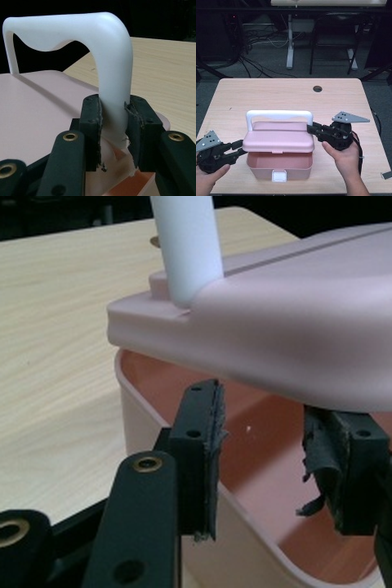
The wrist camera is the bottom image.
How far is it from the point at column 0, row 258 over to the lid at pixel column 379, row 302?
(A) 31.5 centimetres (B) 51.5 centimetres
B
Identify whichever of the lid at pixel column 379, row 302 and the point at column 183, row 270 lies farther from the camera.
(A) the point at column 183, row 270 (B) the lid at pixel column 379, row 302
A
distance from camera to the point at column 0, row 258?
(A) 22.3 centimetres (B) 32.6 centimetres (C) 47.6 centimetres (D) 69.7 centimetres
C
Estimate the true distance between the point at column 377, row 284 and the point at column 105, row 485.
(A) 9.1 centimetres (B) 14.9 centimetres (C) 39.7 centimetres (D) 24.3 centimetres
D
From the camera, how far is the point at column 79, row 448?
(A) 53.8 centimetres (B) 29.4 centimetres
B
